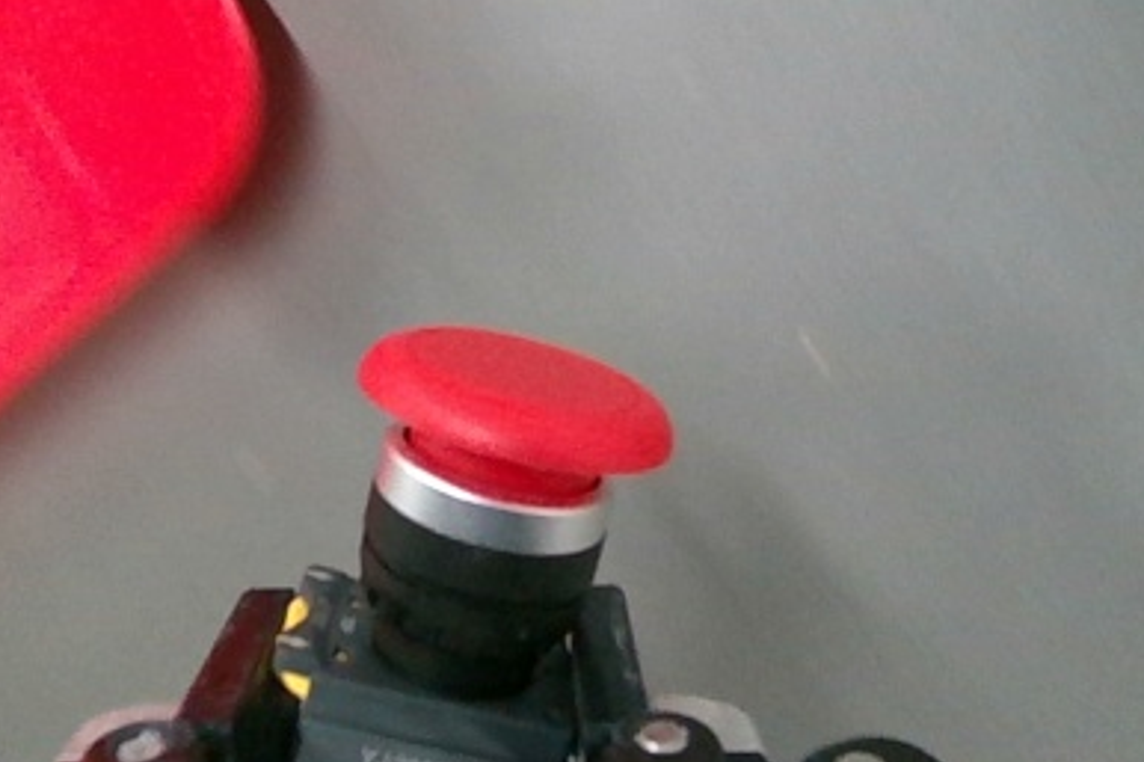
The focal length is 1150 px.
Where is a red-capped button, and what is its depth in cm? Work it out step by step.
Location: (514, 401)
Edge pixels: (359, 380), (664, 456)
Span in the image = √((664 − 359)² + (456 − 380)²) = 314 px
True span ≈ 3.8 cm
Depth = focal length × true span / span in the image = 1150 × 3.8 / 314 = 13.9 cm
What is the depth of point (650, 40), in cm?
25.1
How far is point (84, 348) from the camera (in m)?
0.30
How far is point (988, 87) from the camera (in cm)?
23.1
